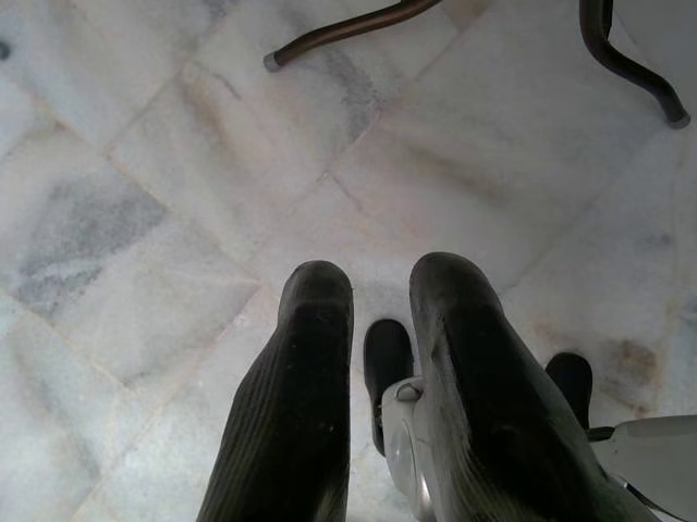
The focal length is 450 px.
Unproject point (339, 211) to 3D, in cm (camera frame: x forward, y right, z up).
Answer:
(65.8, -1.9, 7.2)

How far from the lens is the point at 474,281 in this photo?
87mm

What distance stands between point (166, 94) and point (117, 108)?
0.078m

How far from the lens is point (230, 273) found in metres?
0.656

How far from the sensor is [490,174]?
65.7 cm

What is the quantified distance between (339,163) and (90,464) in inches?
22.57

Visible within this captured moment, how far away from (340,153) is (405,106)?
0.122 meters

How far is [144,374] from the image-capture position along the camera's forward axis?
2.131 ft

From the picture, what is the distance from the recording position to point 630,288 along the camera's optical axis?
643 mm

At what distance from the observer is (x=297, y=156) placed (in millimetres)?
663

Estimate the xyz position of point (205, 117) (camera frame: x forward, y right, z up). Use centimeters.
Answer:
(66.9, -22.2, 21.6)

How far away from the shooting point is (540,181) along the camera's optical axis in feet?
2.148

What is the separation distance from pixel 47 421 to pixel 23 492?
104 mm

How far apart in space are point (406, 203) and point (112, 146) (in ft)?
1.486

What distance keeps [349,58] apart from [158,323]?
48.9cm

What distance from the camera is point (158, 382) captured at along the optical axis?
64.9cm

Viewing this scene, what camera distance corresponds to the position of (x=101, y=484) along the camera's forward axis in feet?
2.105

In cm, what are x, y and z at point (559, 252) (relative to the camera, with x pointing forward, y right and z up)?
(64.8, 30.4, 1.1)
